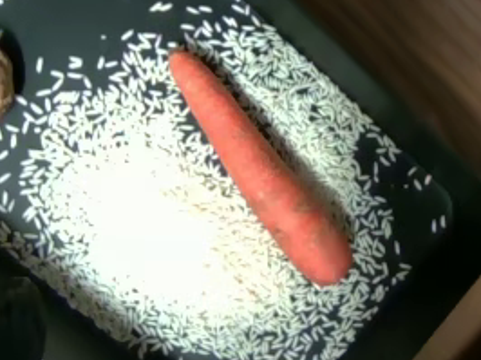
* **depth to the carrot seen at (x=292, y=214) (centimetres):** 27.7
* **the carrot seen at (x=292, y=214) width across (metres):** 0.023
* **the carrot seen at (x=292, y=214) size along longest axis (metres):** 0.135
